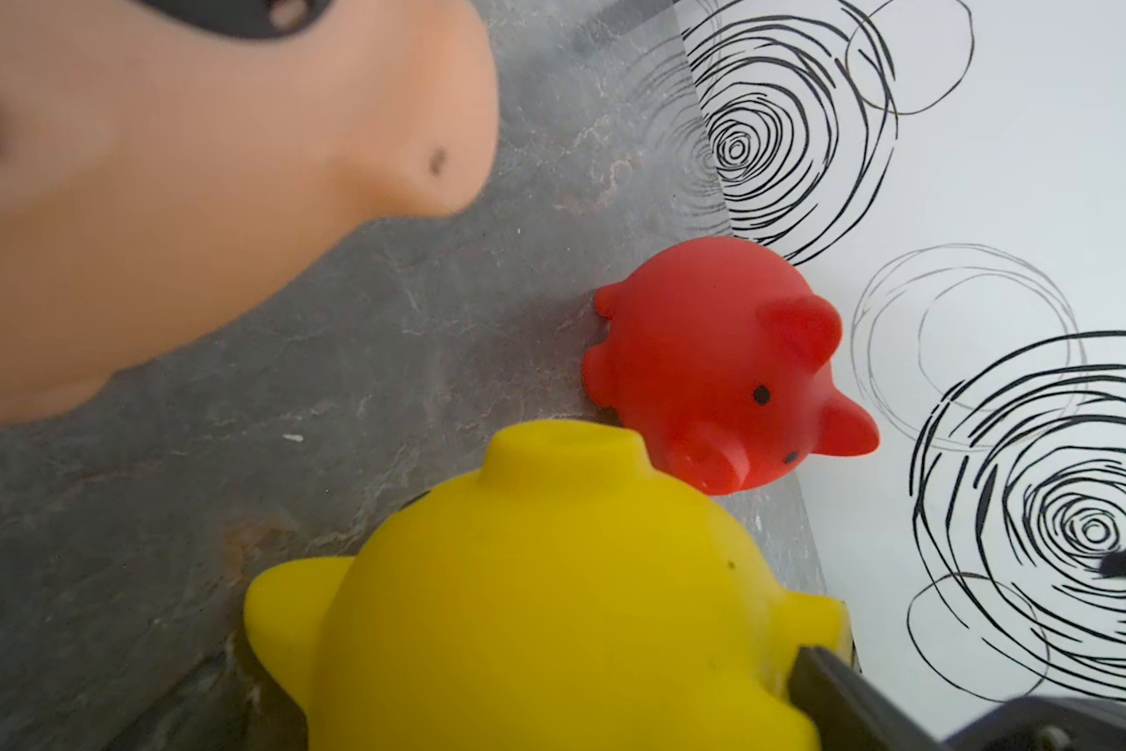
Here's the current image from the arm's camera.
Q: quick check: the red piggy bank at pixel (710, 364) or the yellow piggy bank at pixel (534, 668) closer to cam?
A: yellow piggy bank
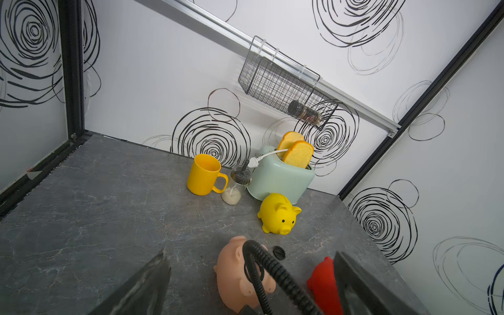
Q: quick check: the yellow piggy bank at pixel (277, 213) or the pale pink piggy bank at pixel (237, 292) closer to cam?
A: pale pink piggy bank
